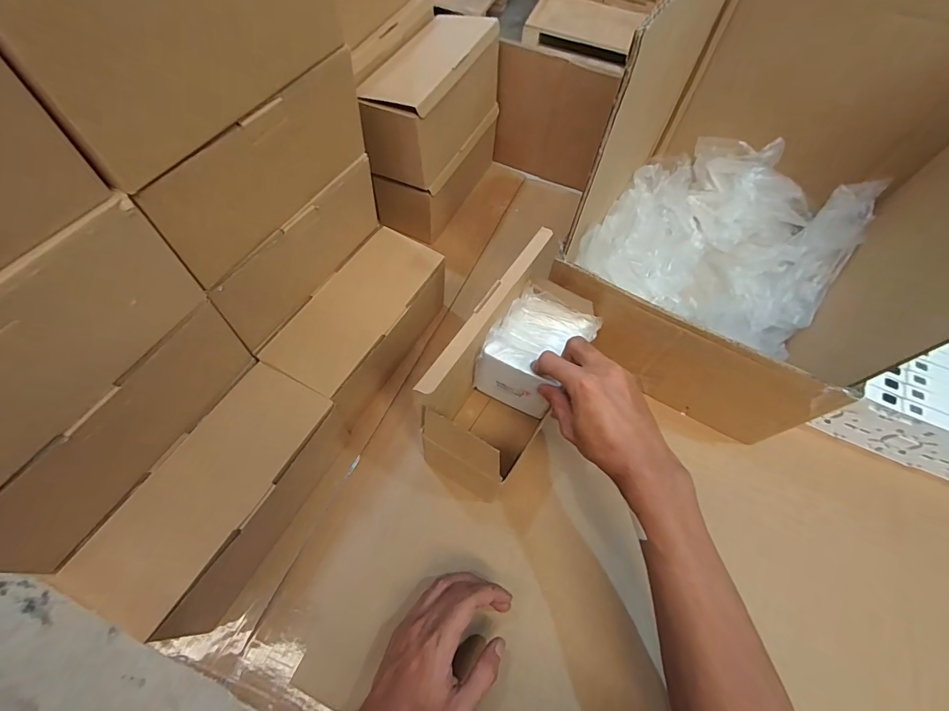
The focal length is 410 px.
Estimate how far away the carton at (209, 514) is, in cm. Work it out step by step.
Edges: (323, 396), (111, 621)
Physical span ≈ 28.9 cm
Apparent span = sqrt((323 - 111)^2 + (621 - 396)^2) = 309 px
Distance = focal length * physical span / apparent span = 410 * 28.9 / 309 = 38.3 cm
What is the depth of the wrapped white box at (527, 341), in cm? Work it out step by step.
Edges: (563, 302), (498, 401)
Physical span ≈ 13.4 cm
Apparent span = sqrt((563 - 498)^2 + (401 - 302)^2) = 118 px
Distance = focal length * physical span / apparent span = 410 * 13.4 / 118 = 46.6 cm
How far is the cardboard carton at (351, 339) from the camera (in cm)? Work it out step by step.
Edges: (418, 242), (306, 387)
Physical span ≈ 21.3 cm
Apparent span = sqrt((418 - 306)^2 + (387 - 242)^2) = 183 px
Distance = focal length * physical span / apparent span = 410 * 21.3 / 183 = 47.7 cm
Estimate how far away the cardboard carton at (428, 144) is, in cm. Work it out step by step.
Edges: (434, 17), (432, 242)
Physical span ≈ 34.4 cm
Apparent span = sqrt((434 - 432)^2 + (242 - 17)^2) = 225 px
Distance = focal length * physical span / apparent span = 410 * 34.4 / 225 = 62.7 cm
